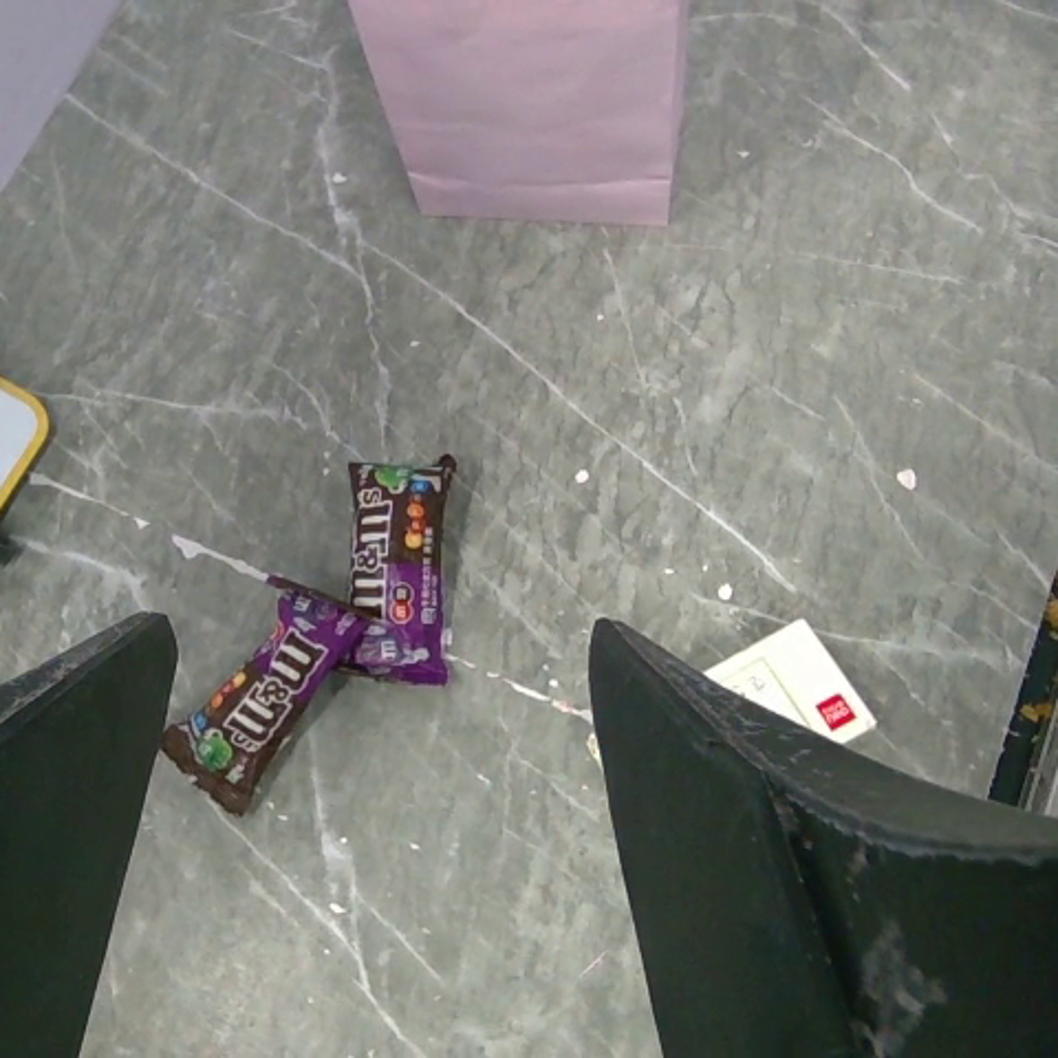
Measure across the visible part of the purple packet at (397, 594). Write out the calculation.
Actual size ≈ 11.2 cm
Opposite edges: (395, 679), (402, 465)
Apparent size = √((402 - 395)² + (679 - 465)²) = 214 px
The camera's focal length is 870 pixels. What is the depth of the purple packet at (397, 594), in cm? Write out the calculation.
Distance from the camera = focal length · actual size / apparent size = 870 · 11.2 / 214 = 45.5 cm
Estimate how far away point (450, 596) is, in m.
0.460
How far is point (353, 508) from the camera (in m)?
0.470
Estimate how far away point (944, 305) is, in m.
0.450
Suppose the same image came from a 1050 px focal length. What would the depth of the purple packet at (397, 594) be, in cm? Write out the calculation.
Distance from the camera = focal length · actual size / apparent size = 1050 · 11.2 / 214 = 55.0 cm
